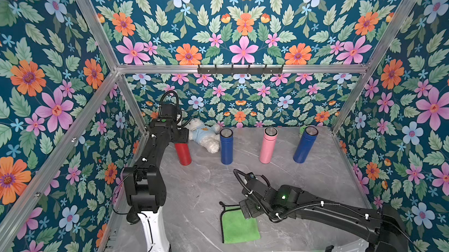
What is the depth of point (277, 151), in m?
1.12
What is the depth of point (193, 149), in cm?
112.6
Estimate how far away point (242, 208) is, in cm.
70.4
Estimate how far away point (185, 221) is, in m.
0.88
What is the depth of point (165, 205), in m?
0.93
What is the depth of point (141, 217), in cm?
58.0
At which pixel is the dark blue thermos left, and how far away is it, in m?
(226, 139), 0.918 m
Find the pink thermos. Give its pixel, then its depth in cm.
(268, 145), 96.5 cm
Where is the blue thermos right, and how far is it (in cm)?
(305, 144), 96.7 cm
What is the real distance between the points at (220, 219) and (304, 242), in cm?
35.5
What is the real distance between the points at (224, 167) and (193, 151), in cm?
20.4
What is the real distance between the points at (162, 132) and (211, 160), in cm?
46.9
